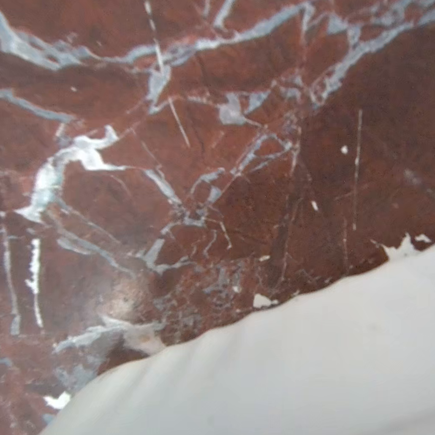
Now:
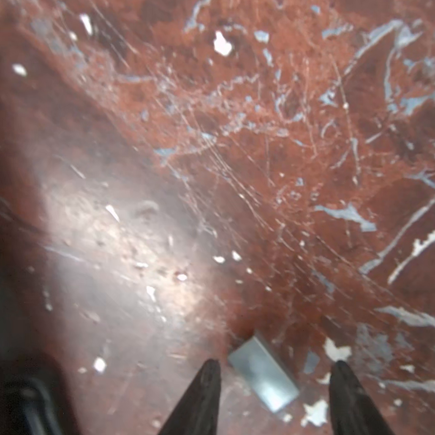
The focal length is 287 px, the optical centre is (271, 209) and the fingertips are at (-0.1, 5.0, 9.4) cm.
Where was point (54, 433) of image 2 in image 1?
out of view
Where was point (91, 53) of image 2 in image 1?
out of view
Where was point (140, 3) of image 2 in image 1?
out of view
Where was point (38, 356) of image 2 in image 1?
out of view
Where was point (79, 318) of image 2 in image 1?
out of view
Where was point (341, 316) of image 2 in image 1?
[35, 375]
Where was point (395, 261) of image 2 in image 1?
[28, 308]
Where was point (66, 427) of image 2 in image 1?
out of view
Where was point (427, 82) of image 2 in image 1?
out of view
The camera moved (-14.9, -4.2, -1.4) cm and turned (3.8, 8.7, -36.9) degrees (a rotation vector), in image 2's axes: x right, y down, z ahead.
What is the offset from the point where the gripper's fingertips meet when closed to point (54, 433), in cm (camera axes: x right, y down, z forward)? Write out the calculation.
In image 1: out of view, so can't triangulate
Estimated depth ≈ 10.1 cm
Right of the camera ≈ -7.7 cm
Down from the camera ≈ 7.4 cm
Offset = (right, down, depth) - fingertips = (-7.7, 7.4, 10.1) - (-0.1, 5.0, 9.4) = (-7.6, 2.4, 0.7) cm
Between the fingers? no
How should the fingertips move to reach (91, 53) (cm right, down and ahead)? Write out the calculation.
In image 1: out of view, so can't triangulate
Estimated depth ≈ 9.0 cm
Right of the camera ≈ -5.7 cm
Down from the camera ≈ -4.7 cm
Offset = (right, down, depth) - fingertips = (-5.7, -4.7, 9.0) - (-0.1, 5.0, 9.4) = (-5.6, -9.7, -0.4) cm
Between the fingers? no
